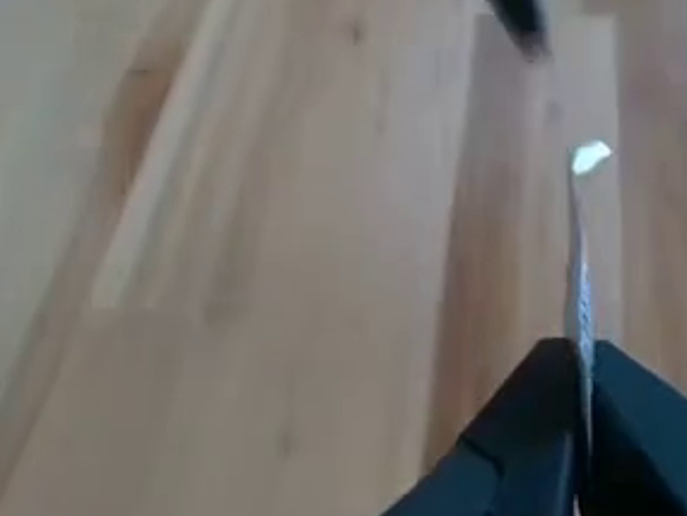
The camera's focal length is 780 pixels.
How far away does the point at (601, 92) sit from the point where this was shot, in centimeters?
approximately 21.8 cm
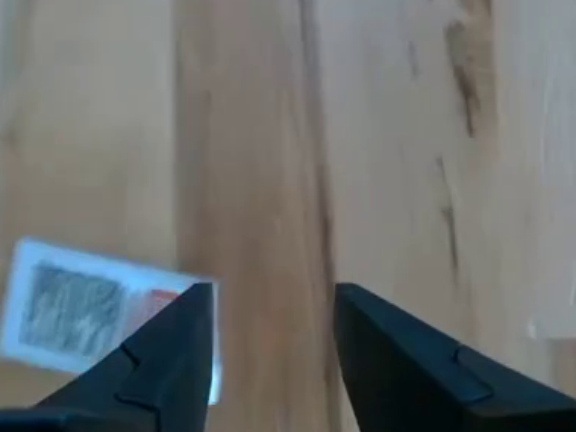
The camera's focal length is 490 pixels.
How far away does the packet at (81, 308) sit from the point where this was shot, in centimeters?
approximately 14.0 cm
